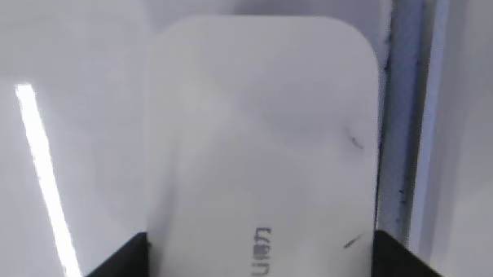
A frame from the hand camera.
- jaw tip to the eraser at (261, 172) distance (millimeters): 32
